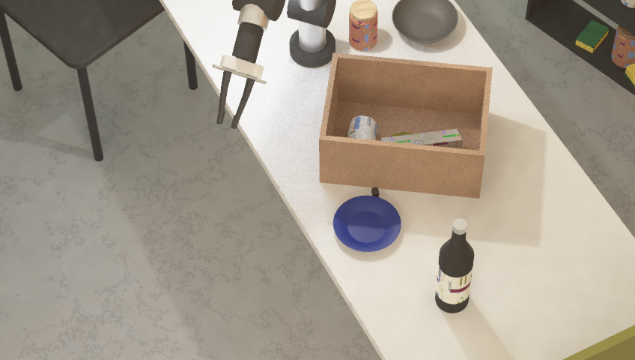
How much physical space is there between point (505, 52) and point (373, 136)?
4.267 ft

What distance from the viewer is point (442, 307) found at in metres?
3.698

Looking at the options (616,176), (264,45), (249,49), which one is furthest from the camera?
(616,176)

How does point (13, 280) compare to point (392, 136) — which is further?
point (13, 280)

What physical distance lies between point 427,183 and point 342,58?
36.0cm

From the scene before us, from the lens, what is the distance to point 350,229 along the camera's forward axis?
383.2cm

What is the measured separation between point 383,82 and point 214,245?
0.959 m

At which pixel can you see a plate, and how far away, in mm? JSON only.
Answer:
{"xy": [367, 223], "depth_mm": 3841}

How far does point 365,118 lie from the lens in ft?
12.926

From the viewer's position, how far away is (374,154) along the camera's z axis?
3.795m

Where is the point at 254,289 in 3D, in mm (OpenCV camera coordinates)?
(-177, 307, 4621)

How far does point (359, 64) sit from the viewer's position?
392.8cm

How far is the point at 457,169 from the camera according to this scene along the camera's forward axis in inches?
149.75

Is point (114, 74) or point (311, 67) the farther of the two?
point (114, 74)

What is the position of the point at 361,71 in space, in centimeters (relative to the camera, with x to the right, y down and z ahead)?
(10.5, -25.9, 395.0)

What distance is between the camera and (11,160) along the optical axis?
488.9cm

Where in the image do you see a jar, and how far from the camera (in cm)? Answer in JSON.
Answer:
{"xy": [363, 25], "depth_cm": 406.4}

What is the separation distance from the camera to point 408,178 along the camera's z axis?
3857mm

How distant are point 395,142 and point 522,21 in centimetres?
144.3
